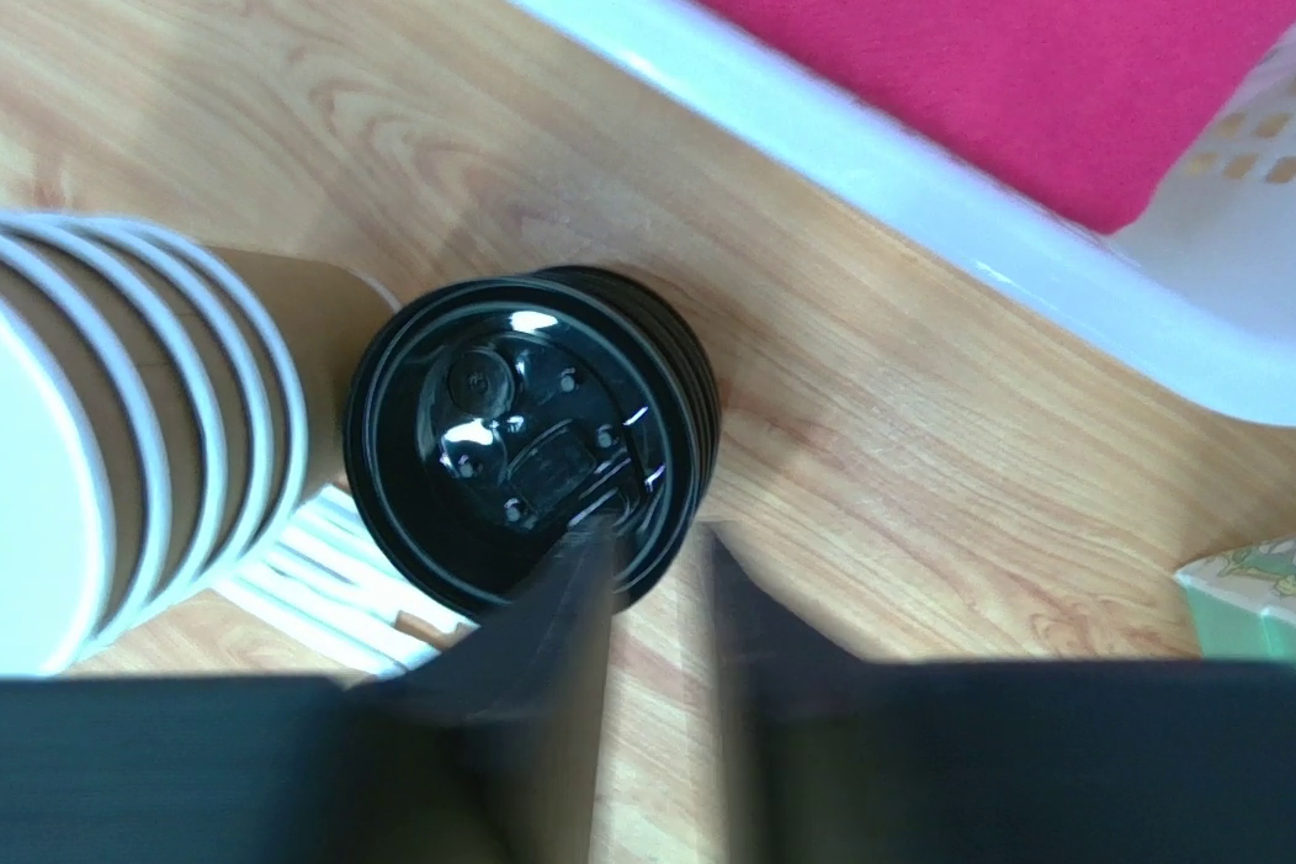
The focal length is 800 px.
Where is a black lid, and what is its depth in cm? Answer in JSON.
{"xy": [536, 398], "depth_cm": 20.3}
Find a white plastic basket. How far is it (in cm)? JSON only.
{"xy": [1269, 293], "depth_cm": 14.6}
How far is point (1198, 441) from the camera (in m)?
0.236
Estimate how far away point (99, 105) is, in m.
0.263
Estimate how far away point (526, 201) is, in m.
0.249
